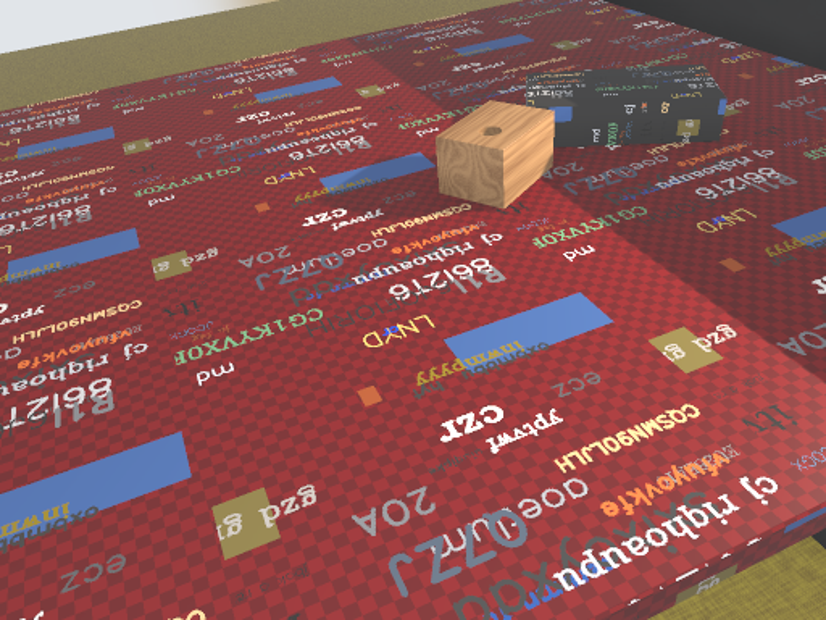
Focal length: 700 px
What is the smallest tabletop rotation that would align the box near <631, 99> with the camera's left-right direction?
6°.

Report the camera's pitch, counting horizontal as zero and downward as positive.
37°.

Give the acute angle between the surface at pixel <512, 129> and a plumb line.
89°.

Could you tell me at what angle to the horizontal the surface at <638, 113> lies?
90°.

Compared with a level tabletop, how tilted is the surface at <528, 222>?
0°.

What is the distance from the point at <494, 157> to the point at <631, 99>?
0.209 m.

